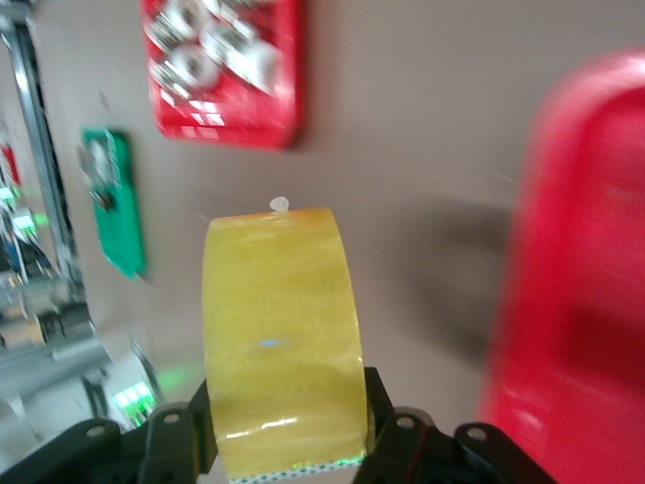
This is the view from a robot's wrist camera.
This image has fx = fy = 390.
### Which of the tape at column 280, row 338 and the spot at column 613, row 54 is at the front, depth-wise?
tape at column 280, row 338

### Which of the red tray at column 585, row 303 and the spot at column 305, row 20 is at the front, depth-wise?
red tray at column 585, row 303

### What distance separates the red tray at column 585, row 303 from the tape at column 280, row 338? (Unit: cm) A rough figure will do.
19

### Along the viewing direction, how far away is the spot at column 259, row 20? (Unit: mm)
365

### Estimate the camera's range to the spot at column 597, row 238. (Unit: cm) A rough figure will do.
22

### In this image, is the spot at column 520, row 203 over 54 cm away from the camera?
no

